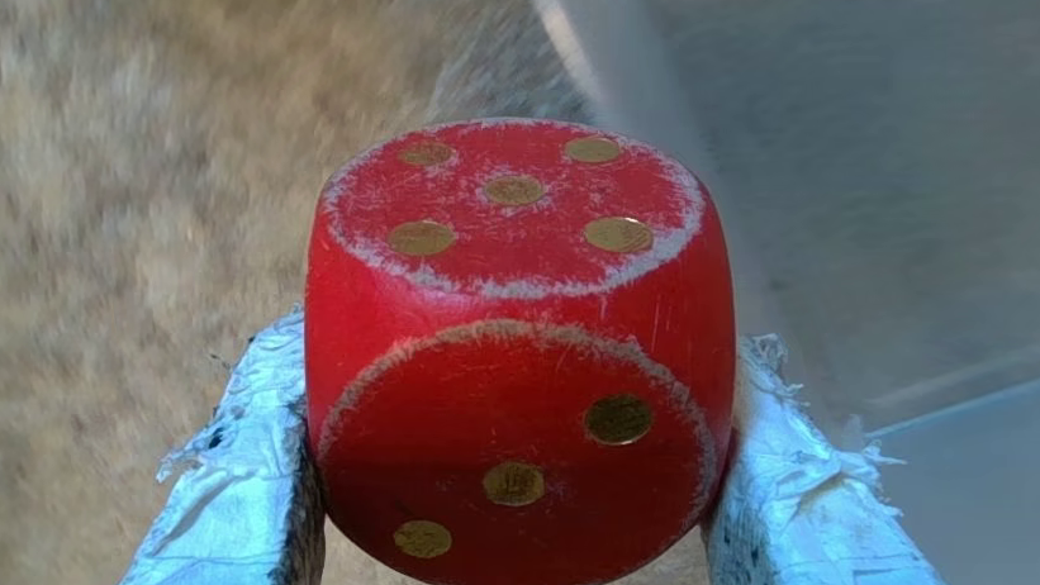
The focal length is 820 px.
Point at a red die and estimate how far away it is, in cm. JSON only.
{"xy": [522, 299], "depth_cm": 8.4}
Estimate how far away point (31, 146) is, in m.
0.24
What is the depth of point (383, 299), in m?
0.09
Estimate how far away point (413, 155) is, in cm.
11.1
